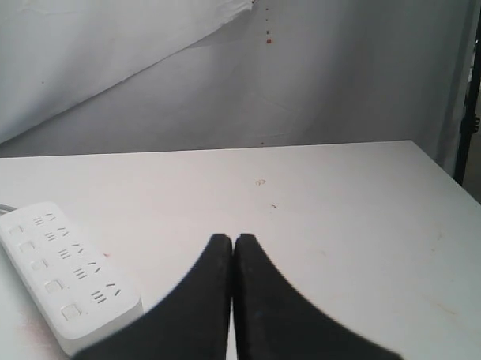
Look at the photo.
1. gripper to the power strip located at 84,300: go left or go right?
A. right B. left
B. left
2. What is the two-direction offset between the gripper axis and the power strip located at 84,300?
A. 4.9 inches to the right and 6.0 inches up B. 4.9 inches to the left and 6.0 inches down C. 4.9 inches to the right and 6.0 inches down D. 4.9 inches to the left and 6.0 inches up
B. 4.9 inches to the left and 6.0 inches down
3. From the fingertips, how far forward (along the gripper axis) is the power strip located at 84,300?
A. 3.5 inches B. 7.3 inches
B. 7.3 inches
